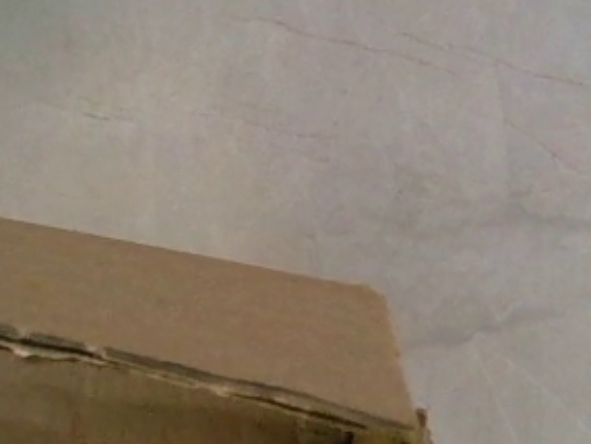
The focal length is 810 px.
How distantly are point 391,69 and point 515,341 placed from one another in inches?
3.52

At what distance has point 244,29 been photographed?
256 mm

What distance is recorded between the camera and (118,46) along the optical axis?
0.870 ft

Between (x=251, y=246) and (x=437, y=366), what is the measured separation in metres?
0.067

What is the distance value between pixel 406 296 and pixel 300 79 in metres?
0.074

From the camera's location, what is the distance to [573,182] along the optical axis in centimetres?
23.2

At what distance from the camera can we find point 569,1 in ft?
0.766

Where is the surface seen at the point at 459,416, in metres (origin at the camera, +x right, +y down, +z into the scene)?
(0.049, 0.057, 0.238)

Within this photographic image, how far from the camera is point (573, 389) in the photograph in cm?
23.1

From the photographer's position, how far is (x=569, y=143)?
233mm

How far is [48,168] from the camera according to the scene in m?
0.270

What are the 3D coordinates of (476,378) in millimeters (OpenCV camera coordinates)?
(53, 46, 237)

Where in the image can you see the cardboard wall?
(63, 290)

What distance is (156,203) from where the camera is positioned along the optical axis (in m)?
0.261

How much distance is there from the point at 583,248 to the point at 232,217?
0.348ft
